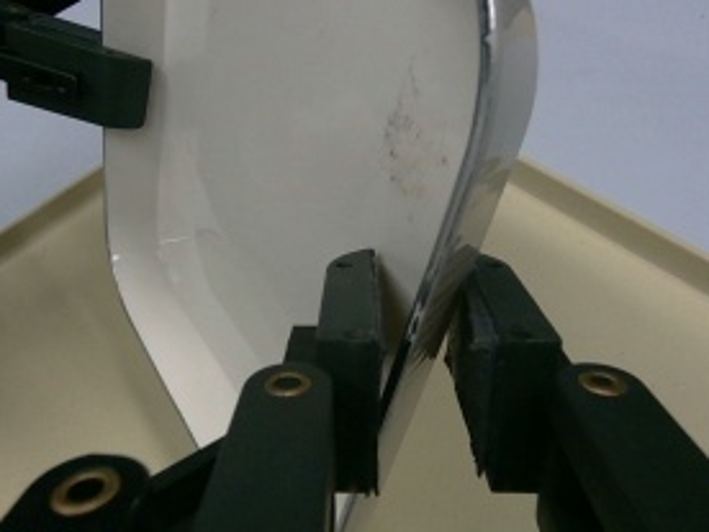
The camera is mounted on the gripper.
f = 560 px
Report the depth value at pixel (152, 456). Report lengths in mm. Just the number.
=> 211
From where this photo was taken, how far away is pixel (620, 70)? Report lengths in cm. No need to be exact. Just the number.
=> 29
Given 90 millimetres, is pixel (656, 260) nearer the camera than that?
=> No.
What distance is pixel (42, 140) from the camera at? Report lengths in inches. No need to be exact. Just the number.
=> 14
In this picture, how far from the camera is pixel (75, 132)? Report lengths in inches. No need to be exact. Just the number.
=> 14
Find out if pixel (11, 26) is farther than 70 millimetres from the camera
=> Yes.
